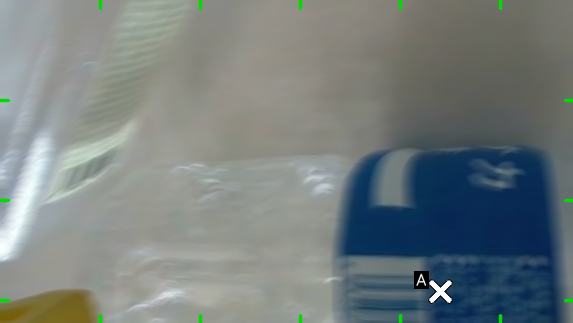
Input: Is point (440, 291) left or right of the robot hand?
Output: Right
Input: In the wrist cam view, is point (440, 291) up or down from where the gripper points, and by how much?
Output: 0.3 cm up
